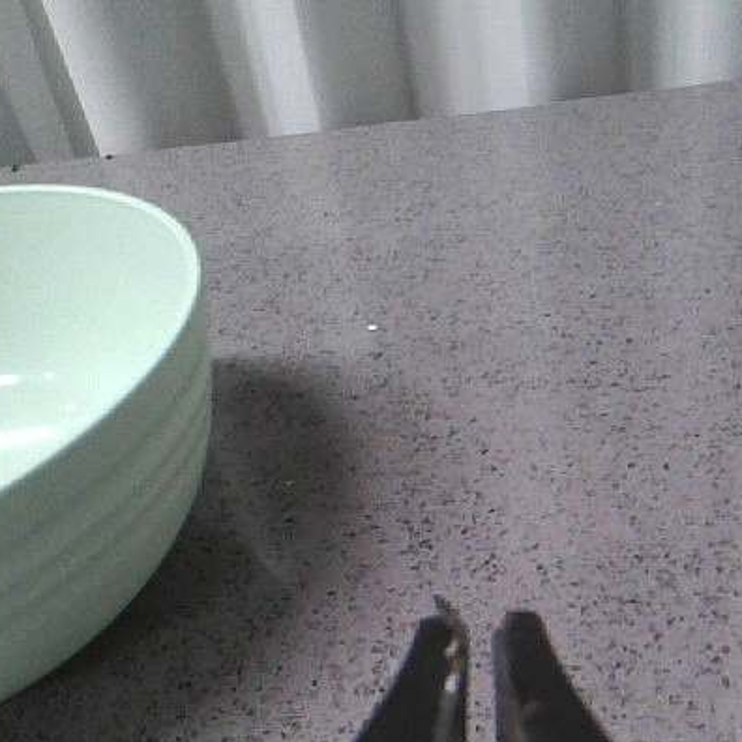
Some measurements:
[INFO] L/R of the bowl at <38, 356> w.r.t. gripper: left
[INFO] viewer distance to the bowl at <38, 356>: 33.6 cm
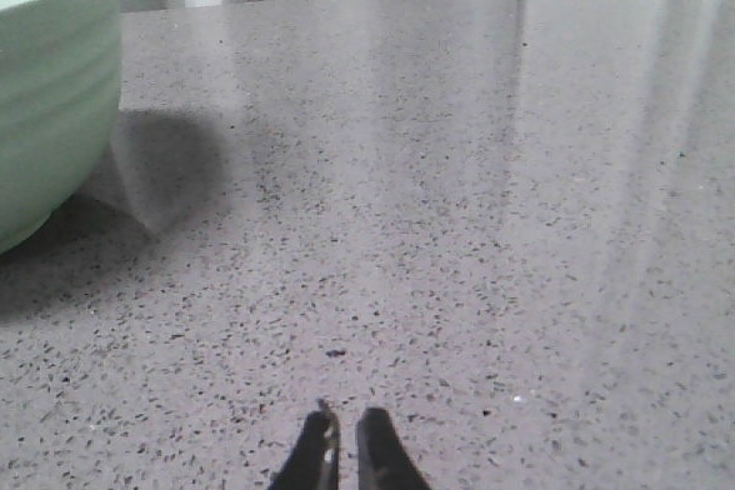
[INFO] L/R of the bowl at <28, 69> w.r.t. gripper: left
[INFO] viewer distance to the bowl at <28, 69>: 19.2 cm
